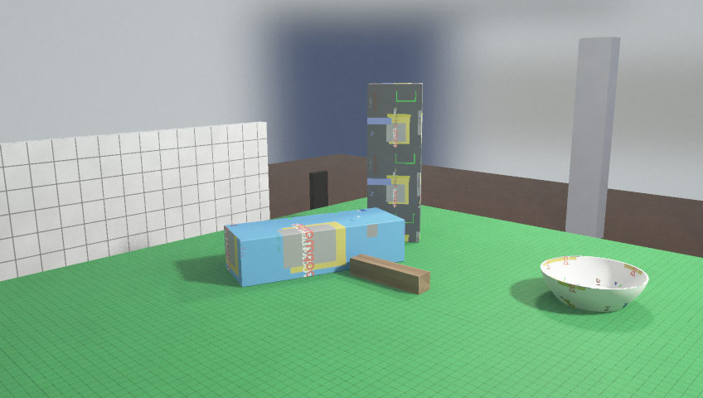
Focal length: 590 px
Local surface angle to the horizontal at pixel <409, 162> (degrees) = 90°
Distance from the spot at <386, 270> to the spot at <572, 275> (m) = 0.187 m
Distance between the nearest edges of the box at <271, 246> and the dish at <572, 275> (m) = 0.156 m
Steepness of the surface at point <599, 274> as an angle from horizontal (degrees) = 57°
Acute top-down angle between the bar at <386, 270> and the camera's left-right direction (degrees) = 42°
